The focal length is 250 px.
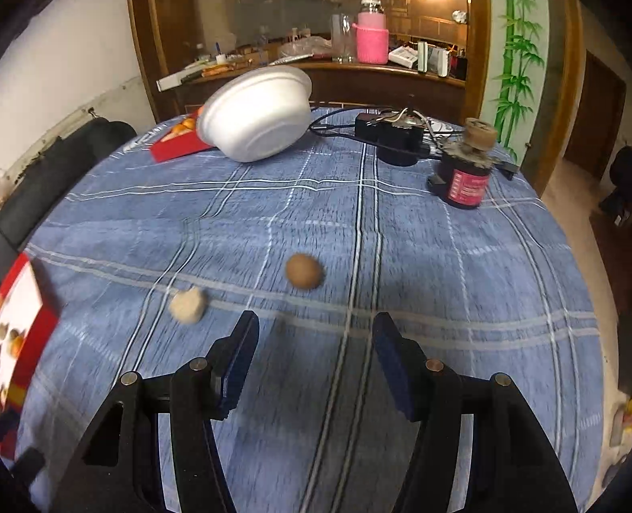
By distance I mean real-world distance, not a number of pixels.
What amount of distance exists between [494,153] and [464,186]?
0.198m

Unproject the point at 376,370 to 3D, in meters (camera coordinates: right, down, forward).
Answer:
(0.035, 0.066, 0.128)

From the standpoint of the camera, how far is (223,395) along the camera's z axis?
6.6 centimetres

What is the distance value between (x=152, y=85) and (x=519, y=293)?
5.213ft

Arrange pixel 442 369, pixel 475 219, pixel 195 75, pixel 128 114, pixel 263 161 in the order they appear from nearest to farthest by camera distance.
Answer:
1. pixel 442 369
2. pixel 475 219
3. pixel 263 161
4. pixel 195 75
5. pixel 128 114

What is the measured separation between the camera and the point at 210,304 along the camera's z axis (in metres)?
0.164

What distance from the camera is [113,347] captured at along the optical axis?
13.7cm

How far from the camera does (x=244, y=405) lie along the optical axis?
4.64 inches

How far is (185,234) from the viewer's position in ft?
0.697

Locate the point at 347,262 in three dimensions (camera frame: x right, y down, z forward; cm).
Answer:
(2.3, 0.5, 17.8)

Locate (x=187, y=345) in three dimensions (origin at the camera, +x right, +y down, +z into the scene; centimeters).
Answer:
(-8.7, 6.0, 14.3)

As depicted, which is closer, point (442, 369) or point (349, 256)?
point (442, 369)

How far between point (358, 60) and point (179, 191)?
53.6 centimetres

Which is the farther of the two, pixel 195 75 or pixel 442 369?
pixel 195 75

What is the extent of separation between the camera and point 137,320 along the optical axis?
0.505 feet

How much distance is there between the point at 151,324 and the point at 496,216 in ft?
1.057

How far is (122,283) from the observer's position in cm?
17.7

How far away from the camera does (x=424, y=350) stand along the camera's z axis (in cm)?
13.2

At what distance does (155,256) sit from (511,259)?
314 mm

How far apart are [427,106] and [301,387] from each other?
620mm

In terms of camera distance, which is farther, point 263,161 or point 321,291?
point 263,161

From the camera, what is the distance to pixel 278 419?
0.369 feet

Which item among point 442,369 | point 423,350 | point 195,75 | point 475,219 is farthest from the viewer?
point 195,75
